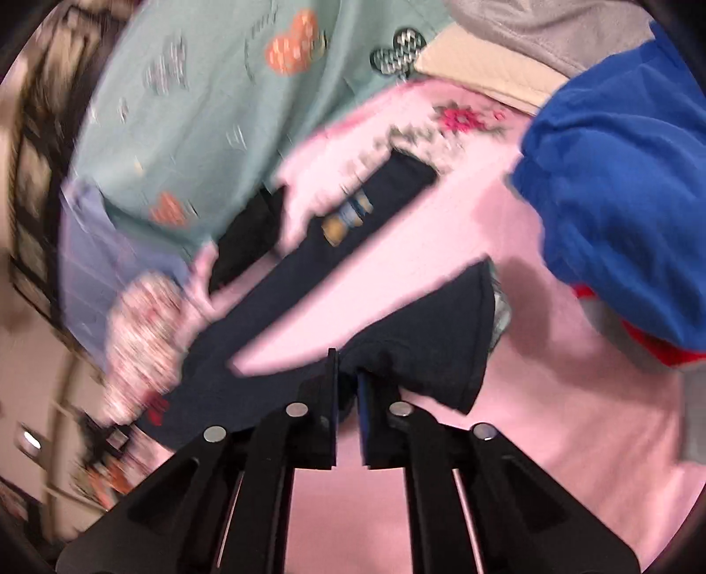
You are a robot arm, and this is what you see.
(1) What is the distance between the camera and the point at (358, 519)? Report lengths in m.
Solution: 0.15 m
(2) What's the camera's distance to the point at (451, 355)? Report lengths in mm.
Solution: 115 mm
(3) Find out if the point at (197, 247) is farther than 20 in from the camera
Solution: yes
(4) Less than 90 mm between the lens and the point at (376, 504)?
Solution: no
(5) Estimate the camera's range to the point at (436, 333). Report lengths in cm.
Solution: 12 cm
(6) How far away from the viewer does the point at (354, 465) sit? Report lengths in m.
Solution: 0.18 m
